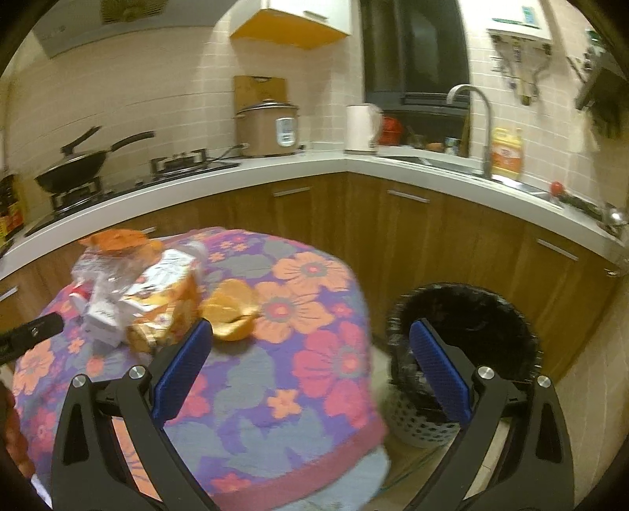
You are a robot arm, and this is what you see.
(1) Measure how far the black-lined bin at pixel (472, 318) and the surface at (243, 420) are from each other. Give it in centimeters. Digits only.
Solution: 43.4
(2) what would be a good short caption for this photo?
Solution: a curved kitchen with a flowery table
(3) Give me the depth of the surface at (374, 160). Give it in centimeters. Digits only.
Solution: 78.3
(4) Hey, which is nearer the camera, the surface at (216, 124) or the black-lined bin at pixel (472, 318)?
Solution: black-lined bin at pixel (472, 318)
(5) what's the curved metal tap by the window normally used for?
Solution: it's for running water into the sink.
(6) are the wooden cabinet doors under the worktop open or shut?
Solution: shut
